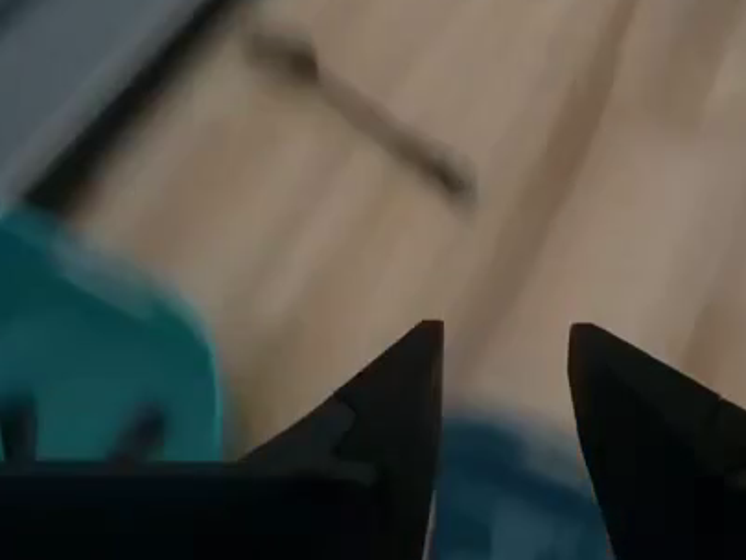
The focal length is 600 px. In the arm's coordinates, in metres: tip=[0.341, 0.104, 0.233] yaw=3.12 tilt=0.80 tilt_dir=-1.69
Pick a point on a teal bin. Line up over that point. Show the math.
Teal bin: pixel (10, 314)
Spot straight below the gripper: (439, 476)
Gap right in the image ≈ -0.232 m
Gap up in the image ≈ 0.077 m
Image right, in the arm's axes = (cos(yaw), sin(yaw)) = (cos(3.12), sin(3.12)) = (-1.000, 0.022)
Image up, in the arm's axes = (-sin(yaw), cos(yaw)) = (-0.022, -1.000)
Move = gap right × image right + gap up × image up = -0.232 × (-1.000, 0.022) + 0.077 × (-0.022, -1.000) = (0.230, -0.082) m
Goal = tip + move = (0.341, 0.104) + (0.230, -0.082) = (0.571, 0.022) m
Distance to move = √(0.230² + (-0.082)²) = 0.244 m
Lined up before the move (within 0.02 m)? 0.244 ≥ 0.02, so no
